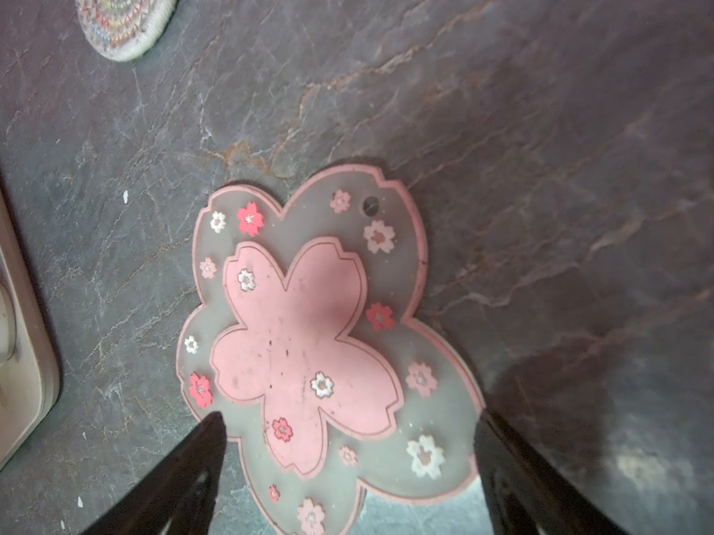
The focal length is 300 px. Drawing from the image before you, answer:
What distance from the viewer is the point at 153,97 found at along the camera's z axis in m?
0.16

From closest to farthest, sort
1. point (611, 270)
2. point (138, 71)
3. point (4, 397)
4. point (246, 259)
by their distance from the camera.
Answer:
point (611, 270) → point (246, 259) → point (138, 71) → point (4, 397)

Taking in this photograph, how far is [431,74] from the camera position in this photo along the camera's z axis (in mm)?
100

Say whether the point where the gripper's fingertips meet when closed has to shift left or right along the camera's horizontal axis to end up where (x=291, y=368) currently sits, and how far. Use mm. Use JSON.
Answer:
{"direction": "left", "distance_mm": 25}

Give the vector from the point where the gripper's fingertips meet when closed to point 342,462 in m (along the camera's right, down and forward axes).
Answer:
(-0.002, 0.028, 0.031)

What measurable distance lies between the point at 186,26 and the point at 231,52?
0.04 meters

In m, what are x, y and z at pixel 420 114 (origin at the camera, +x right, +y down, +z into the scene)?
(0.021, -0.049, 0.102)

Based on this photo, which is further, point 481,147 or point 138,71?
point 138,71

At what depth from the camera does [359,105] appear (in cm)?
11.1

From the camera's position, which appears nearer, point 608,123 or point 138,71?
point 608,123

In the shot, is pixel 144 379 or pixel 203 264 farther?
pixel 144 379

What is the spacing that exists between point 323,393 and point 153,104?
17.3 centimetres

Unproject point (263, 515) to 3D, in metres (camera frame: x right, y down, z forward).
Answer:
(-0.047, 0.115, 0.150)

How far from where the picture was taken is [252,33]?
130 millimetres

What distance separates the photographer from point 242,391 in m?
0.15

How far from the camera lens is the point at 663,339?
81 millimetres

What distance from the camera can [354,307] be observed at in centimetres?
11.8

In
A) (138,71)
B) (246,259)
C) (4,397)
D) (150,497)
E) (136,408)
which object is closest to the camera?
(150,497)

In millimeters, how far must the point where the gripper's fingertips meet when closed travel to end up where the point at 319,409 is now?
36

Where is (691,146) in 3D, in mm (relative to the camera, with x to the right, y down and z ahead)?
(82, -28, 76)

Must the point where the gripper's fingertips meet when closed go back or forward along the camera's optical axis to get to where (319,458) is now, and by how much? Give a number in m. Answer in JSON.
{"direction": "forward", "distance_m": 0.036}

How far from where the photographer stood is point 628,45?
0.258 ft

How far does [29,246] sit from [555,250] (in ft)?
1.24

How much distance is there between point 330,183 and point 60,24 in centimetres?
25.4

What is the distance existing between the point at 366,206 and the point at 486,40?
0.06 m

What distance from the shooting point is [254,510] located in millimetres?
152

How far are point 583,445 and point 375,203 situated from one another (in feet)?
0.31
